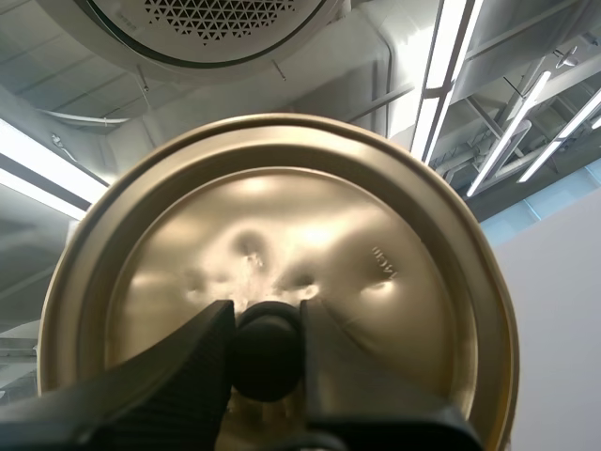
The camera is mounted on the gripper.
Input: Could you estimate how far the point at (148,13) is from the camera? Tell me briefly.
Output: Relative to the camera, the point at (148,13) sits at a depth of 65.7 cm.
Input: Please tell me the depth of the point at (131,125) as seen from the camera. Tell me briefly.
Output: The point at (131,125) lies at roughly 121.5 cm from the camera.
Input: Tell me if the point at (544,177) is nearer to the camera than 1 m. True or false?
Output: false
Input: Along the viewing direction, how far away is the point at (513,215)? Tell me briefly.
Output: The point at (513,215) lies at roughly 220.0 cm from the camera.
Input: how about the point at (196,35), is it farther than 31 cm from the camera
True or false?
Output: true
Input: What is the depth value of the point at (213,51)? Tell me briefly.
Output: The point at (213,51) is at a depth of 75.7 cm.
